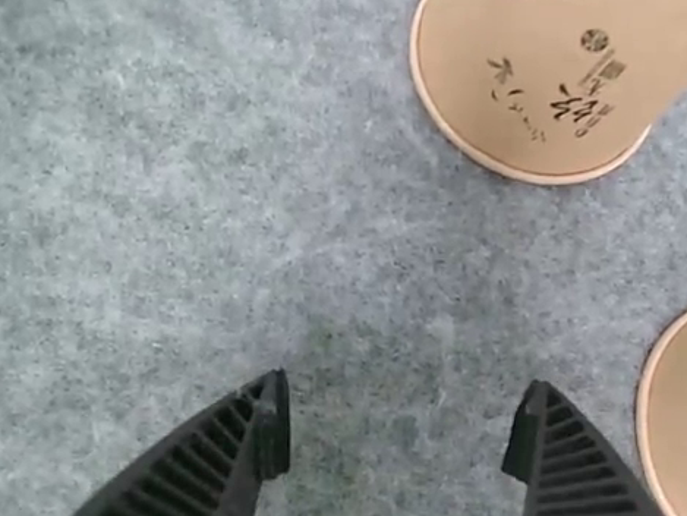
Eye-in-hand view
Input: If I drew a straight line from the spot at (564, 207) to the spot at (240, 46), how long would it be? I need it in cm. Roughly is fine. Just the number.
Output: 10
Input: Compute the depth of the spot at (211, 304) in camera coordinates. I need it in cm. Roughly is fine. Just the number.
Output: 16
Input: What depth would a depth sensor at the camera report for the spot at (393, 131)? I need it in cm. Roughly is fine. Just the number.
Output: 18
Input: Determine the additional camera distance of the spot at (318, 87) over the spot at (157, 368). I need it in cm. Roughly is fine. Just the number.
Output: 3
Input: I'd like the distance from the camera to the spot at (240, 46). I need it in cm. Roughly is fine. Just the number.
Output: 18
